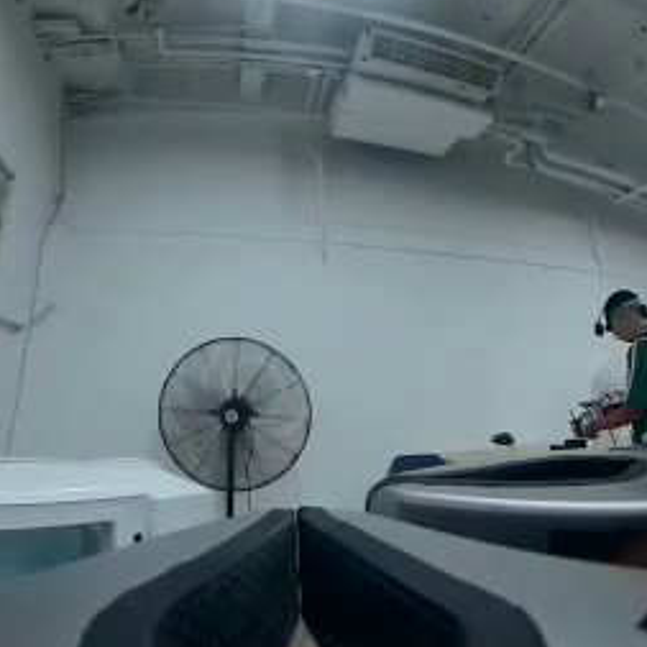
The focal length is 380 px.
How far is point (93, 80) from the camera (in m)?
2.08
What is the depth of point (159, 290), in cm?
217.5
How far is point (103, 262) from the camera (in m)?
2.15
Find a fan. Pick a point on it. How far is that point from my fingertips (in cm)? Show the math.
Where the fingertips would meet: pixel (314, 489), depth ≈ 11.0 cm
Fan: pixel (233, 413), depth ≈ 187.4 cm
Forward = object depth − fingertip depth = 187.4 − 11.0 = 176.4 cm
Right of the fingertips ≈ -27.7 cm
Down from the fingertips ≈ 44.9 cm
Straight-line distance = √(forward² + right² + down²) = √(176.4² + (-27.7)² + 44.9²) = 184.1 cm
